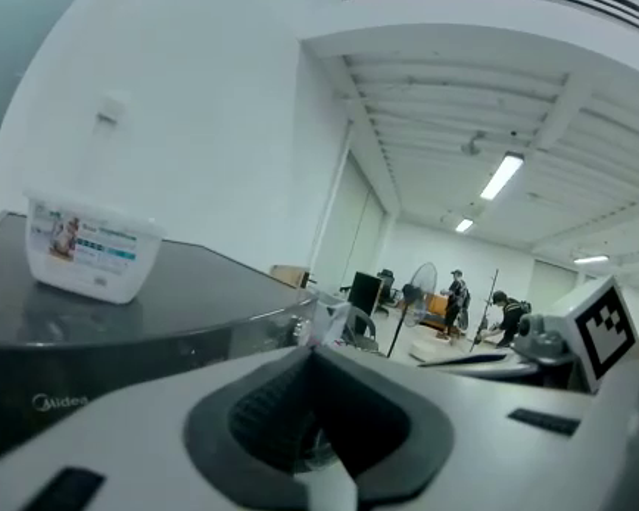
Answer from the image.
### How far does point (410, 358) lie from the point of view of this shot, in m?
3.087 m

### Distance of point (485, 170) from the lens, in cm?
252.3 cm

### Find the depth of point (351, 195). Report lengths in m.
3.101 m

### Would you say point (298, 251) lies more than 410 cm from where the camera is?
No

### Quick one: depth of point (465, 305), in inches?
174.3 in

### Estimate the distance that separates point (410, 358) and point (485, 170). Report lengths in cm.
288.0 cm

